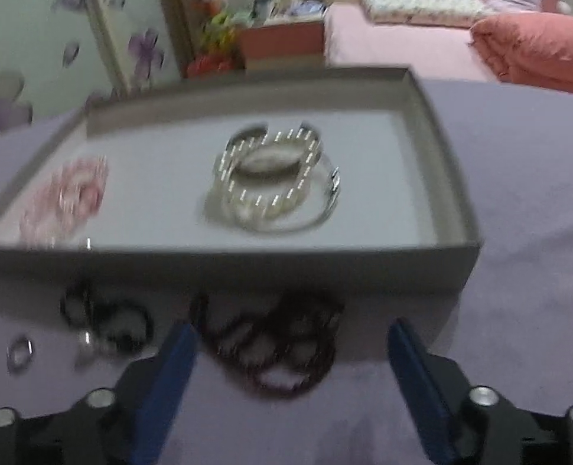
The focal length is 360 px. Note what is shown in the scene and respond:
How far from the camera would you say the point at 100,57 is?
1.268 metres

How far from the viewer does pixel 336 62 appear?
1.173m

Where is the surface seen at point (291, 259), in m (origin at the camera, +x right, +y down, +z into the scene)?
(0.002, 0.011, 0.147)

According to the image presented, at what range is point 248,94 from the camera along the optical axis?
304 mm

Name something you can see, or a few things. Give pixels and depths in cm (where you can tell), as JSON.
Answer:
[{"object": "pearl", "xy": [105, 317], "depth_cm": 17.2}, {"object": "dark red bead string", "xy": [276, 342]}, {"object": "silver ring", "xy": [20, 353]}, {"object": "grey tray", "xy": [235, 265], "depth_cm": 15.4}]

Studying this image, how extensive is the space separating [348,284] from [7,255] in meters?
0.208

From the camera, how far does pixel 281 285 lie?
16.3cm

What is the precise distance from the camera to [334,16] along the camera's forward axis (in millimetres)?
1575

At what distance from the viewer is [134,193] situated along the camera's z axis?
0.819ft

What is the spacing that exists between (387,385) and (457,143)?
0.189 meters

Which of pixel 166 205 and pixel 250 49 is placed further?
pixel 250 49

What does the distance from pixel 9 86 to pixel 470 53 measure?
161.1 cm

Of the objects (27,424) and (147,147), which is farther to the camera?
(147,147)

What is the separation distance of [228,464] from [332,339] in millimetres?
69

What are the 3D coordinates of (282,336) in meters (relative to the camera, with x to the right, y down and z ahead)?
(-0.002, 0.045, 0.155)

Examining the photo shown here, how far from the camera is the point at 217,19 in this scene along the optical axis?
1.759 metres

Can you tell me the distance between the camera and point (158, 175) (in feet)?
0.855

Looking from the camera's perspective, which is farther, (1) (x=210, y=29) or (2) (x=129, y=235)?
(1) (x=210, y=29)
